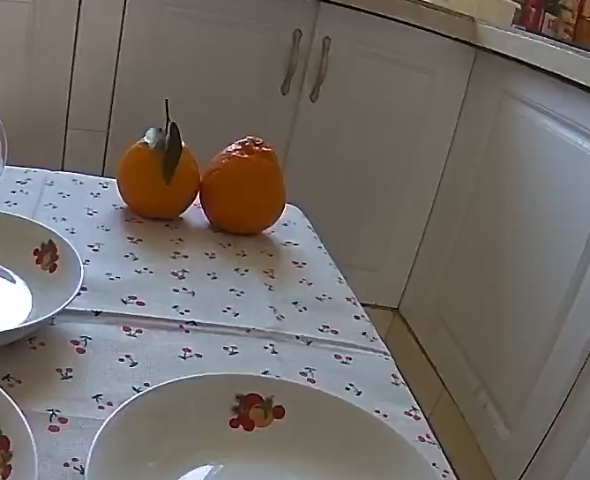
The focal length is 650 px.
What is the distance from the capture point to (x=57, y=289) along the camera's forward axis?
0.418m

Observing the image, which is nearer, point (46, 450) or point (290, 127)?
point (46, 450)

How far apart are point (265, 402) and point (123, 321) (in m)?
0.134

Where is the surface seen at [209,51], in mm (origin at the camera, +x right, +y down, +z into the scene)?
(-156, -385, 1301)

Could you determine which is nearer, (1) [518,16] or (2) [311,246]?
(2) [311,246]

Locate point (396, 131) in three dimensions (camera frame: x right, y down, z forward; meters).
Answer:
(0.233, -0.246, 1.460)

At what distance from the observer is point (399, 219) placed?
61.23 inches

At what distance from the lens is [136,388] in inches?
14.76

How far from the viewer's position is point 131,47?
1260 mm

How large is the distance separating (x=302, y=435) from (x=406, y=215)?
1.240m

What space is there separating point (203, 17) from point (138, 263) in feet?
2.892

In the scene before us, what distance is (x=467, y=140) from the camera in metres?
1.435

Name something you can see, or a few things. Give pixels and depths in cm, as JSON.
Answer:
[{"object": "cherry-print tablecloth", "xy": [197, 309], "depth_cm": 48.4}]

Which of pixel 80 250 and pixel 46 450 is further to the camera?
pixel 80 250

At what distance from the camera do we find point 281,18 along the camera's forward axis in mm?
1305

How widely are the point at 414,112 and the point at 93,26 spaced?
2.299 ft

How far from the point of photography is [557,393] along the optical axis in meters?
1.032

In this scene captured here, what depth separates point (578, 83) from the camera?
1.069m
